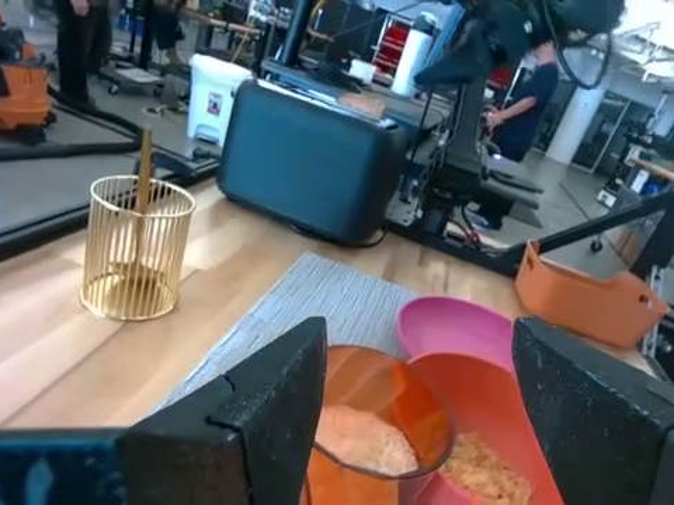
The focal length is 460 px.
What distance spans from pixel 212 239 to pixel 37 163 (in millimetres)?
2548

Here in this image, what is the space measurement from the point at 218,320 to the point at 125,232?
0.376ft

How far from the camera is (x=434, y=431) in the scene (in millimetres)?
239

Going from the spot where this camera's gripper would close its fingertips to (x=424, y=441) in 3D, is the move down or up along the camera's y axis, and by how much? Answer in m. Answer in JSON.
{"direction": "down", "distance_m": 0.083}

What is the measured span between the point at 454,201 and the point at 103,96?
12.970 feet

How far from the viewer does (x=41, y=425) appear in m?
0.298

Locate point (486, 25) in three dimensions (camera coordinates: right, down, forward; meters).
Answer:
(0.167, -0.253, 0.493)

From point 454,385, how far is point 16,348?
12.97 inches

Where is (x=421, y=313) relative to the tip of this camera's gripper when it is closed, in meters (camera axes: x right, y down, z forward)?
(0.079, 0.051, 0.415)

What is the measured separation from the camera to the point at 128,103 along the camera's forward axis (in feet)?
12.960

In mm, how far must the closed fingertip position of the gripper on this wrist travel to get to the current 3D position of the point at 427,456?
157

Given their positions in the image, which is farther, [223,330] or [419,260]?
[419,260]

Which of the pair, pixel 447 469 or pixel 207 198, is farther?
pixel 207 198

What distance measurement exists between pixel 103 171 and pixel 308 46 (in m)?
1.944

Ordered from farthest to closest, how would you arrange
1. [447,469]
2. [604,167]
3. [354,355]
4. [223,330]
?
[604,167]
[223,330]
[447,469]
[354,355]

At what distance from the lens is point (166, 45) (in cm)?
463.9

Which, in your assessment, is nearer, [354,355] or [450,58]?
[354,355]

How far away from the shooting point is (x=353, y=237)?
647 mm

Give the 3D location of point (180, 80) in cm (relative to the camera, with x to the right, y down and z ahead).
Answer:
(-155.6, -172.6, 473.5)

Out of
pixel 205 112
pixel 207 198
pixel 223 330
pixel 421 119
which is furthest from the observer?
pixel 205 112

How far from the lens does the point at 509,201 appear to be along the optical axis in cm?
113.2

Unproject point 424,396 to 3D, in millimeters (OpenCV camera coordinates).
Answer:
(50, 82, 254)

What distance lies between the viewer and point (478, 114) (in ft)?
2.333

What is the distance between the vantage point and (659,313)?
1.997 ft

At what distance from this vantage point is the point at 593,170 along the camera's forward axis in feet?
15.107

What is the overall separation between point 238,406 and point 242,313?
0.401 m

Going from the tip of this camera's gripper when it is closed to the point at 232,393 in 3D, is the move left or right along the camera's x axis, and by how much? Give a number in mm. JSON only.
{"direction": "left", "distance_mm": 36}
